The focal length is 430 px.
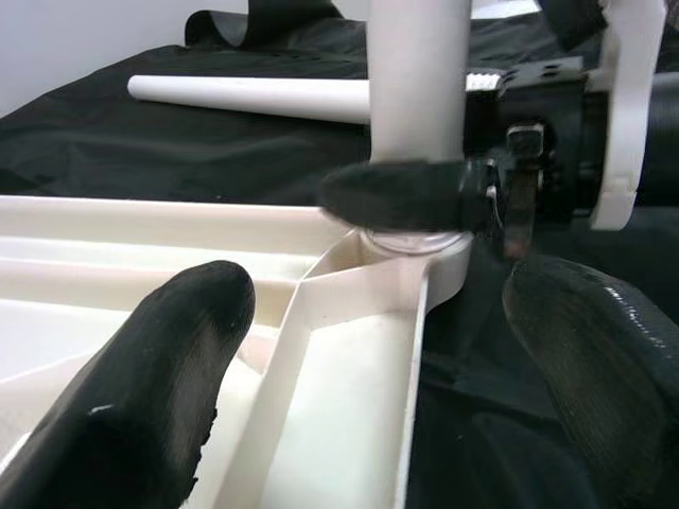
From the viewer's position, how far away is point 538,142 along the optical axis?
13.9cm

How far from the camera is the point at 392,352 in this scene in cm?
17.6

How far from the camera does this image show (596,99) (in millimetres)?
134

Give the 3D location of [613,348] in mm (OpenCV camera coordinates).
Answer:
(42, 15, 66)

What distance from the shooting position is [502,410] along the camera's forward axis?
0.166 meters

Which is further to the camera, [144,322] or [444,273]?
[444,273]

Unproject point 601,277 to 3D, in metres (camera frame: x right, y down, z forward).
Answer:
(0.046, 0.004, 0.076)

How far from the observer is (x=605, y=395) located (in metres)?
0.068

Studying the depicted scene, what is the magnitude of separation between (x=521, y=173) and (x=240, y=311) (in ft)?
0.346

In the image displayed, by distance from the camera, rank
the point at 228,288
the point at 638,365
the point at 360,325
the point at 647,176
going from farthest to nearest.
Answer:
the point at 360,325 → the point at 647,176 → the point at 228,288 → the point at 638,365

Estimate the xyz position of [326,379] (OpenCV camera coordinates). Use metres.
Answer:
(-0.007, 0.050, 0.173)

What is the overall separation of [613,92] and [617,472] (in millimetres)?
110

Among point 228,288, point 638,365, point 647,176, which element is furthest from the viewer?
point 647,176

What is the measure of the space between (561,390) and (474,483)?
0.090 metres

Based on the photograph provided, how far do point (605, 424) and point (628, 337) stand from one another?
15 millimetres

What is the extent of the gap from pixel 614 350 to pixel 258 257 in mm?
185

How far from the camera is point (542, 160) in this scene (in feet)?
0.467

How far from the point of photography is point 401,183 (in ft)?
0.501

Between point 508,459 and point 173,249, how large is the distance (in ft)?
0.633

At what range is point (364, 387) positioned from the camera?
6.58 inches

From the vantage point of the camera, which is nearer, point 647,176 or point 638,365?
point 638,365

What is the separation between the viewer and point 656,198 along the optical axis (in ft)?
0.467

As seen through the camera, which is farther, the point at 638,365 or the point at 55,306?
the point at 55,306
